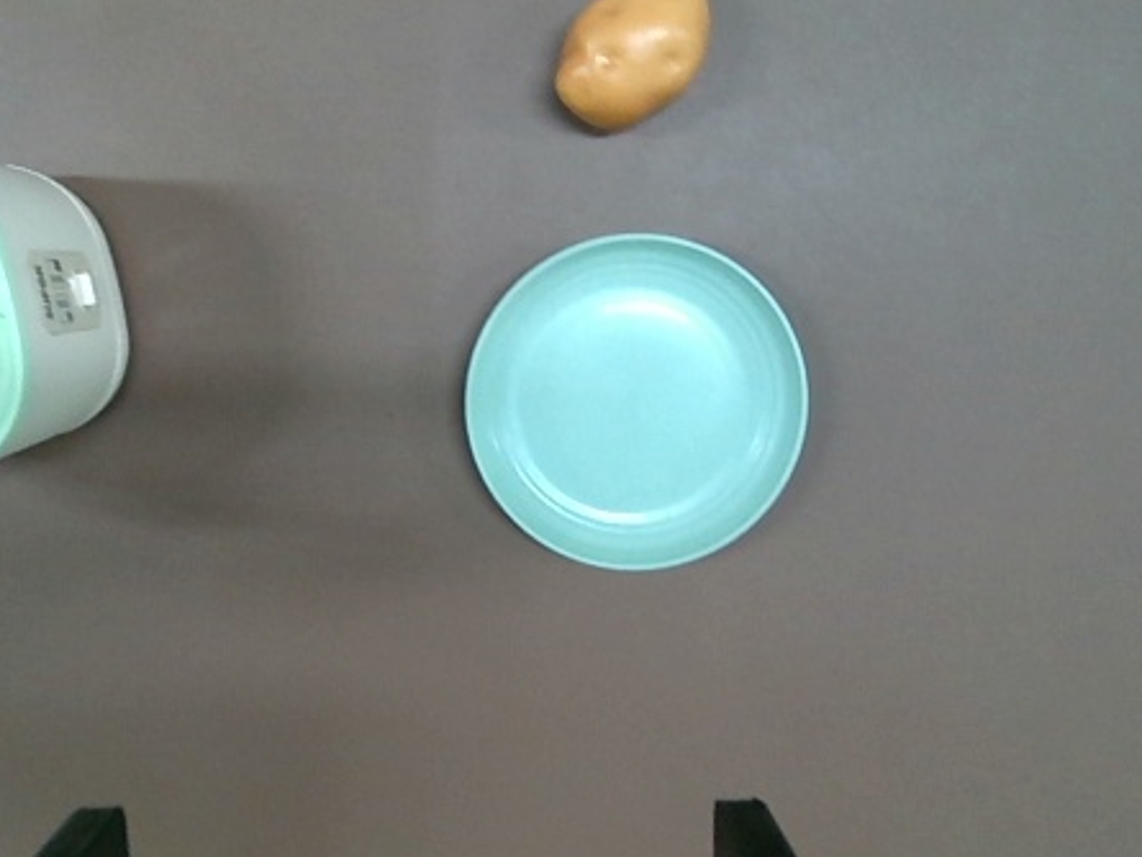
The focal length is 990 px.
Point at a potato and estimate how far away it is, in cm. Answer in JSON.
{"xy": [635, 47], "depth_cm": 51.2}
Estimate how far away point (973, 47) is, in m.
0.55
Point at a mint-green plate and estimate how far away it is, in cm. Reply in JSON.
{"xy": [637, 404], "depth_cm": 59.4}
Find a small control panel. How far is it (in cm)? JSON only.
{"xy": [62, 296], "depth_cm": 50.9}
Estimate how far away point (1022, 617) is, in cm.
61.1
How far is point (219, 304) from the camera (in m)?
0.61
